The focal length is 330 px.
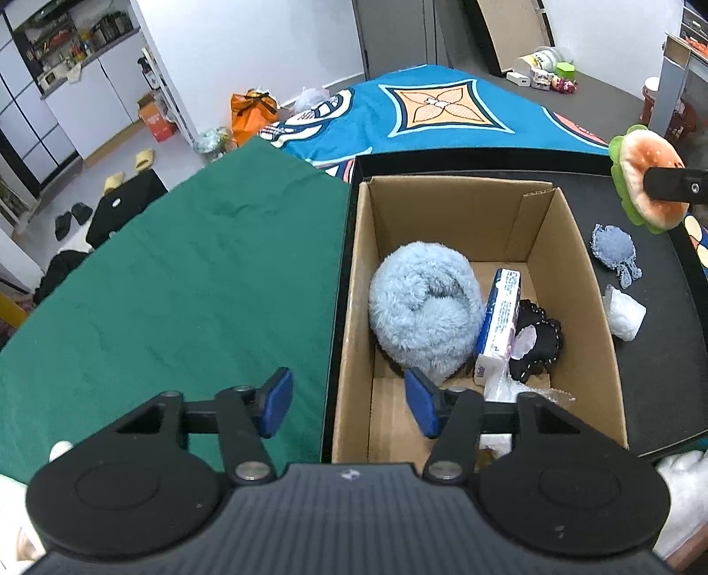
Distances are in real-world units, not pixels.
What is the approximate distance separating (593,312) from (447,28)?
71.5cm

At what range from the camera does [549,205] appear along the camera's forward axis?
0.219 m

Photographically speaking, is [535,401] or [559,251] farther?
[559,251]

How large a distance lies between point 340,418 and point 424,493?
0.101 m

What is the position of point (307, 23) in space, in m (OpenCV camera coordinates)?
(-0.185, -1.233, 1.104)

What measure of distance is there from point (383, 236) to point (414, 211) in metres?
0.038

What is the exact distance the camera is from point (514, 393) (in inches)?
7.05

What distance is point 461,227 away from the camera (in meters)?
0.258

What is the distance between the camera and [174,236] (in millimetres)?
410

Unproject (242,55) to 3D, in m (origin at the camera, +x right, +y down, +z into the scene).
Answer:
(-0.448, -1.015, 1.067)

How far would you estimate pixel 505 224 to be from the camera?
0.246 m

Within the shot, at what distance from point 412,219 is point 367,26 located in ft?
5.126

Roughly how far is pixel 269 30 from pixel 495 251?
55.98 inches

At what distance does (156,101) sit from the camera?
4.634 feet

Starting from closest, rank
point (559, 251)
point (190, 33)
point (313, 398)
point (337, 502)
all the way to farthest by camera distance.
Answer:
1. point (337, 502)
2. point (559, 251)
3. point (313, 398)
4. point (190, 33)

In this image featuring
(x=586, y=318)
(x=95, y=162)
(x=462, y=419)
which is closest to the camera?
(x=462, y=419)

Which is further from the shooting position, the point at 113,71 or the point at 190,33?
the point at 113,71

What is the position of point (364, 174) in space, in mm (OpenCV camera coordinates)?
(20, -151, 393)

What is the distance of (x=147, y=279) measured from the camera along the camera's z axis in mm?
379

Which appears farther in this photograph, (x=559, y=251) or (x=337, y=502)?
(x=559, y=251)

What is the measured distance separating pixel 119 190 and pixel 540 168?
4.232ft

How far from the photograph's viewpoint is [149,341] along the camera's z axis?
32.7cm

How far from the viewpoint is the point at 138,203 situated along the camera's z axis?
0.892m
